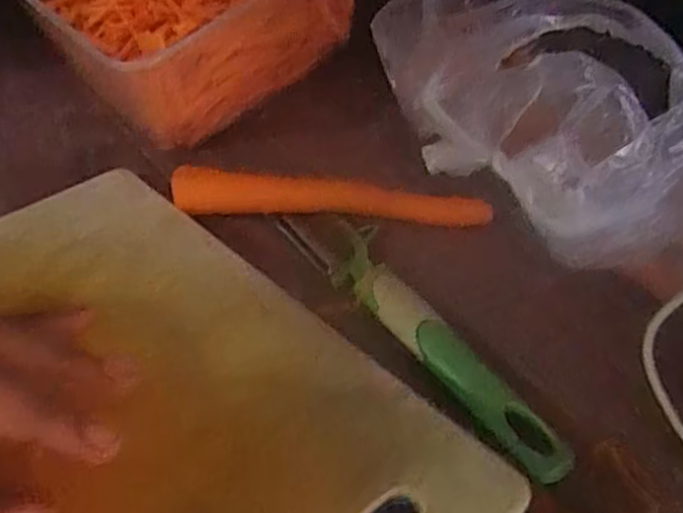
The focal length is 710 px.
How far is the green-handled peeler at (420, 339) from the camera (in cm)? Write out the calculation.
Opposite edges: (312, 215), (565, 478)
True size ≈ 15.1 cm
Apparent size = √((565 − 312)² + (478 − 215)²) = 365 px
Depth = focal length × true size / apparent size = 710 × 15.1 / 365 = 29.4 cm
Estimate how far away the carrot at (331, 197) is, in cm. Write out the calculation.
Opposite edges: (170, 189), (491, 205)
True size ≈ 14.7 cm
Apparent size = √((491 − 170)² + (205 − 189)²) = 321 px
Depth = focal length × true size / apparent size = 710 × 14.7 / 321 = 32.5 cm
